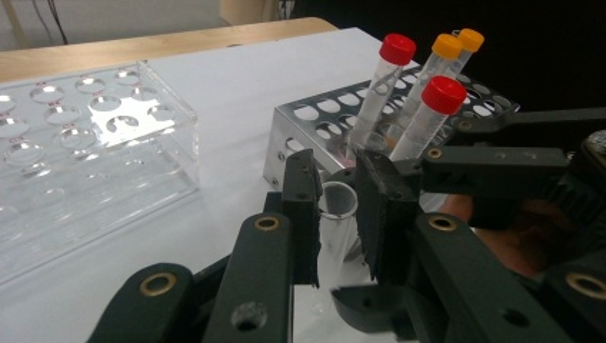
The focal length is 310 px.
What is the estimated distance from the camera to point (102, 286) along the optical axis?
18.6cm

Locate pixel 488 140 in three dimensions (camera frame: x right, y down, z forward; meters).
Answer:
(0.079, -0.013, 0.132)

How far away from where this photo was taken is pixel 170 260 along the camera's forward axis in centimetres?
20.5

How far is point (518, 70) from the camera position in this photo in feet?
2.875

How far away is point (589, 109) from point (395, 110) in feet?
0.453

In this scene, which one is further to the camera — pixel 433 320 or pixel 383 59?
pixel 383 59

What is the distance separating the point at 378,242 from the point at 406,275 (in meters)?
0.011

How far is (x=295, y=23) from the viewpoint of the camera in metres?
0.599

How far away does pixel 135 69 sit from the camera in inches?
8.89

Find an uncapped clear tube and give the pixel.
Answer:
(336, 229)

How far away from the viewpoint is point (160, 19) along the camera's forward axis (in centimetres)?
200.7

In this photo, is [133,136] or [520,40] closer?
[133,136]

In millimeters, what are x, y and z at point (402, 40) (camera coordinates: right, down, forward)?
(64, -84, 198)

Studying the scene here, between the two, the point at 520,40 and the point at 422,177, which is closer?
the point at 422,177

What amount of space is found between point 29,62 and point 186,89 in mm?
186

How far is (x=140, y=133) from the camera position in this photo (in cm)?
18.5

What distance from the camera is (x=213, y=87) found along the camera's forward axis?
1.169ft

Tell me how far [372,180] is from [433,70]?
206 millimetres
